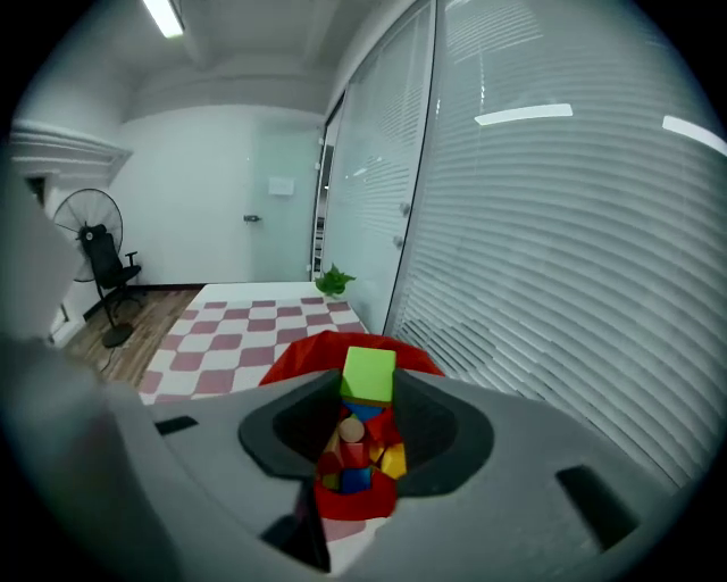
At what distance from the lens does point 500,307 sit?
10.64 inches

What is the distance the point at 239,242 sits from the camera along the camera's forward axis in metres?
2.044

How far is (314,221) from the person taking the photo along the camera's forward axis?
2337mm

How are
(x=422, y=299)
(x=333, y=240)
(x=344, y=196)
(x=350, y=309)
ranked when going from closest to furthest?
(x=422, y=299) < (x=350, y=309) < (x=344, y=196) < (x=333, y=240)

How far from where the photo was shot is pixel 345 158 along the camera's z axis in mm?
995

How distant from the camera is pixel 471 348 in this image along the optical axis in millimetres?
324

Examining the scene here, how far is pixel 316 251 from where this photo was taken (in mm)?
2581

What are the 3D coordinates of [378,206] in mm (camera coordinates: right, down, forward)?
(57, -319, 638)

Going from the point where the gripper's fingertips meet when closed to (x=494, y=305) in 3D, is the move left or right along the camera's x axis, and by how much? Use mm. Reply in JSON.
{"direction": "right", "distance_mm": 256}

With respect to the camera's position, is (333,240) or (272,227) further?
(272,227)

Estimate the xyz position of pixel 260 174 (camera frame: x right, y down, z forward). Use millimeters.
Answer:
(-1350, -1468, 1797)

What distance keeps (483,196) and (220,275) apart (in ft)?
9.830

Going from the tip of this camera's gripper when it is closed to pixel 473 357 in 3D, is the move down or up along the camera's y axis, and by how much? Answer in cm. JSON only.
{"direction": "down", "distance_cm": 9.9}

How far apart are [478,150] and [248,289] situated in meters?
0.904

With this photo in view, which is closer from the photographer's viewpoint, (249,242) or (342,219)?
(342,219)

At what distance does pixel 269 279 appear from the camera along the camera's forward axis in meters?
2.430

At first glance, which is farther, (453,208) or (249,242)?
(249,242)

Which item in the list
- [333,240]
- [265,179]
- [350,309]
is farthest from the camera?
[265,179]

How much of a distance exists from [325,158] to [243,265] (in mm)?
1912

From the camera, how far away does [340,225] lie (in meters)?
1.109

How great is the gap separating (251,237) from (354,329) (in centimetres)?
232.3

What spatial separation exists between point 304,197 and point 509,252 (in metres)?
2.486

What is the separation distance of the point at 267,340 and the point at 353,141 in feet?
3.748

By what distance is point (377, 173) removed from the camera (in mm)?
633

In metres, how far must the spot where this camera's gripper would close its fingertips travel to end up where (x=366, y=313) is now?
0.681

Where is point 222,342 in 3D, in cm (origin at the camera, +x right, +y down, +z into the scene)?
(-38.7, 15.2, 37.6)

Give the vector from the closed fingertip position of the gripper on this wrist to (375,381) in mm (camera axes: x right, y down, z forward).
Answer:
(14, 8, -4)
